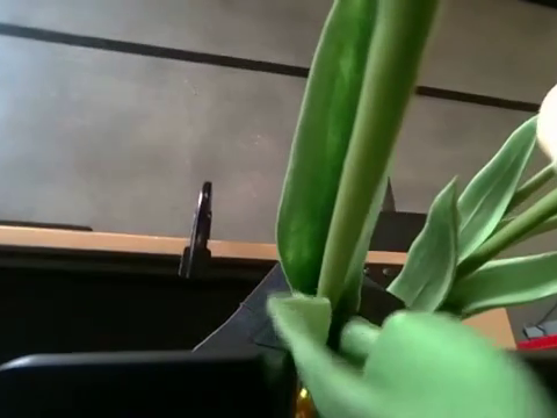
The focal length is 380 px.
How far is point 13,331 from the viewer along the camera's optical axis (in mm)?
305

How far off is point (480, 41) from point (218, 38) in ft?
5.30

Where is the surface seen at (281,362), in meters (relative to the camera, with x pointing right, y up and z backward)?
(0.000, -0.021, -0.051)

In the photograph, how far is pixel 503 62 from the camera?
223.5 centimetres

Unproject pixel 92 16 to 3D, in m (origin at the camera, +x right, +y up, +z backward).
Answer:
(-0.872, 0.899, -1.766)

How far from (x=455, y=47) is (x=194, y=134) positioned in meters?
1.67

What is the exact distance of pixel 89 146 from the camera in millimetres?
1433

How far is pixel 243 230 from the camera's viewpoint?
54.46 inches

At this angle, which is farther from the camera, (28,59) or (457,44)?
(457,44)

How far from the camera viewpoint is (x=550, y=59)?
2.35 m

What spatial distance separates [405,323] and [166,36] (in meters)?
2.00

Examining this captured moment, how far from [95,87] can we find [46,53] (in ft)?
0.91

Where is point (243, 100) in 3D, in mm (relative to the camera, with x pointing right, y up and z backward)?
(-157, 484, -1690)

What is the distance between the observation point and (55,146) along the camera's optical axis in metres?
1.41

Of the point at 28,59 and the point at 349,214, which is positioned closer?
the point at 349,214

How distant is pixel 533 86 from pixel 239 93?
1.73 m

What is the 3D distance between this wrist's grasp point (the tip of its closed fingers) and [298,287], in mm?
10

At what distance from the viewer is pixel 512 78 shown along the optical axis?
2.17 metres

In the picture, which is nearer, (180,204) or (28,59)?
(180,204)

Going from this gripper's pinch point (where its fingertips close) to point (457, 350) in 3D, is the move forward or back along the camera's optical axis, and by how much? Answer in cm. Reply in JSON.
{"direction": "back", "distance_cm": 5.1}

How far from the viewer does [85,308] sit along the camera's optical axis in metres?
0.33

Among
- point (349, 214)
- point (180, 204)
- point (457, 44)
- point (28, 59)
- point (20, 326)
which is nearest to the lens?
point (349, 214)

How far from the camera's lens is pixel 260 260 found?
361 millimetres

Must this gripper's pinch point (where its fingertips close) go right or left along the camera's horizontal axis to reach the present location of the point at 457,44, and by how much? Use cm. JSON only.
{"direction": "right", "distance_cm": 105.8}

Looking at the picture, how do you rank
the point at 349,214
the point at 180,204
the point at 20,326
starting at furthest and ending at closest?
the point at 180,204, the point at 20,326, the point at 349,214

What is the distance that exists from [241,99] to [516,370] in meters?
1.74

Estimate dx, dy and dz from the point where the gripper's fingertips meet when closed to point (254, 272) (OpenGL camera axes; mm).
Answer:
(-34, -41, -247)
